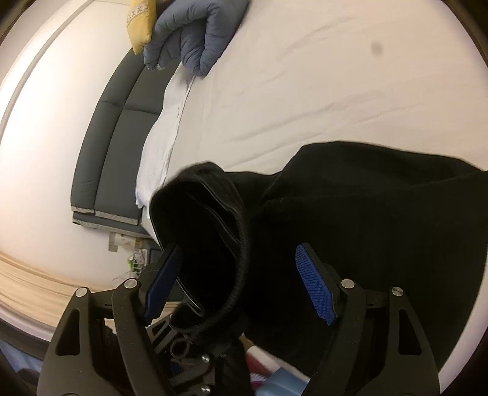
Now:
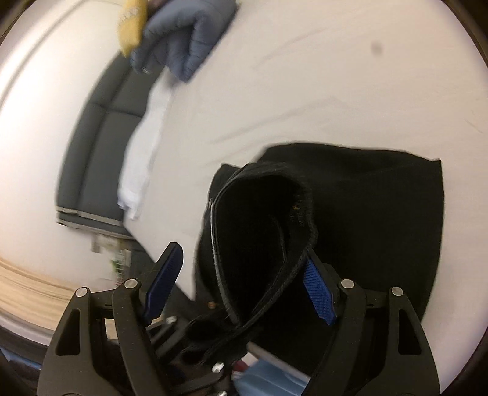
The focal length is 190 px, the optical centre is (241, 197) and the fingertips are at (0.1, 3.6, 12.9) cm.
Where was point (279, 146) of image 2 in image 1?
[320, 144]
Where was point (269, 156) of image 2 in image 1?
[306, 156]
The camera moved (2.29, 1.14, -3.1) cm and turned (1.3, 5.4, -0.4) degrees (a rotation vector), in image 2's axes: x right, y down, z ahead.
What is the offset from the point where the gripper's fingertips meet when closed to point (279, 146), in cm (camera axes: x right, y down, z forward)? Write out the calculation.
Same point in image 1: (320, 144)
Lens distortion: too large to triangulate
Estimated depth: about 28.2 cm
Right of the camera: about 5.9 cm
Down from the camera: about -8.0 cm
Offset = (right, down, depth) - fingertips = (5.9, -8.0, 28.2) - (0.1, 3.6, 12.9) = (5.8, -11.6, 15.3) cm
Is that point where the fingertips would close? no
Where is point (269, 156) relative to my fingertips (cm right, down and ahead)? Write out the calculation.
Same point in image 1: (306, 156)
Lens distortion: too large to triangulate
Estimated depth: about 29.3 cm
Right of the camera: about 4.5 cm
Down from the camera: about -6.5 cm
Offset = (right, down, depth) - fingertips = (4.5, -6.5, 29.3) - (0.1, 3.6, 12.9) = (4.4, -10.1, 16.4) cm
Is that point where the fingertips would close? no
